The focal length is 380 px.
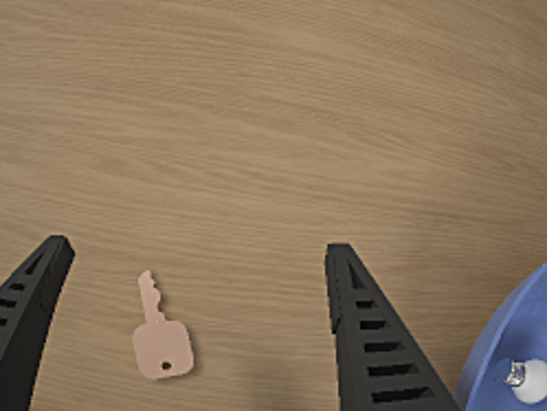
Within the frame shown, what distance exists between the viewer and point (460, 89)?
208 millimetres

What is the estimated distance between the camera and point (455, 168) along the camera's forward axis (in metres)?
0.20

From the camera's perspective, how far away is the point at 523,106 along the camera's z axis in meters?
0.22

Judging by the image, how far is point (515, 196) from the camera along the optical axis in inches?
8.03

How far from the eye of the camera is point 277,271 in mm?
166

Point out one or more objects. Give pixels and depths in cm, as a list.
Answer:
- key (159, 337): 14.8 cm
- bulb (526, 379): 15.9 cm

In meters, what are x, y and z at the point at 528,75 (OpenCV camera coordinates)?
(0.188, -0.093, 0.228)

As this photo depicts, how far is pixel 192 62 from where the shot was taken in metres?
0.17

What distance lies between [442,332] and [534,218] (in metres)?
0.10

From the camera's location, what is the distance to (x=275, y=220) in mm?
170

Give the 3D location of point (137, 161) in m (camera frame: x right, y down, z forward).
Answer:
(-0.060, -0.019, 0.161)

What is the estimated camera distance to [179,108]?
0.555 feet
